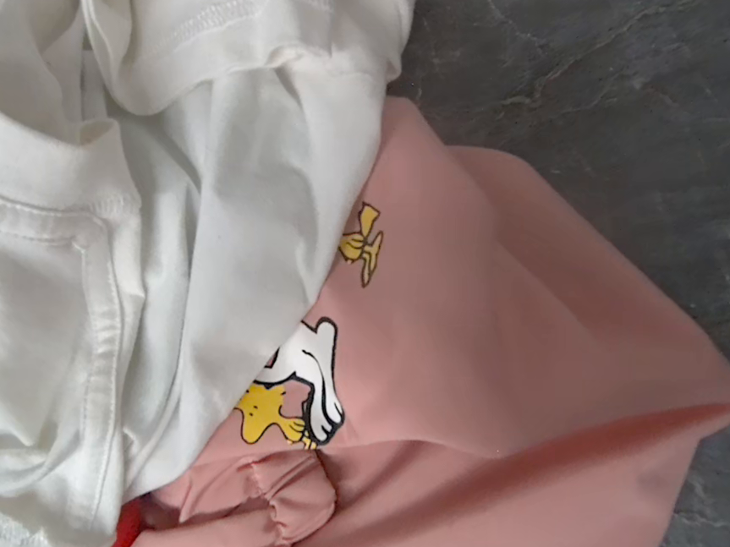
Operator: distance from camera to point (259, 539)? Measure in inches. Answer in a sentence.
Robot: The camera sees point (259, 539) at a depth of 7.7 in.
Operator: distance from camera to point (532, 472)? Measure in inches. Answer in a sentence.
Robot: The camera sees point (532, 472) at a depth of 6.8 in.
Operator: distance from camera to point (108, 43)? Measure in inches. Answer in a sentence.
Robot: The camera sees point (108, 43) at a depth of 6.9 in.
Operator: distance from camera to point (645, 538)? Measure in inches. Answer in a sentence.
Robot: The camera sees point (645, 538) at a depth of 6.7 in.
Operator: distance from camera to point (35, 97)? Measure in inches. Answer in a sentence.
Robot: The camera sees point (35, 97) at a depth of 6.2 in.
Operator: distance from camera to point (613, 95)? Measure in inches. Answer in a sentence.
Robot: The camera sees point (613, 95) at a depth of 8.5 in.
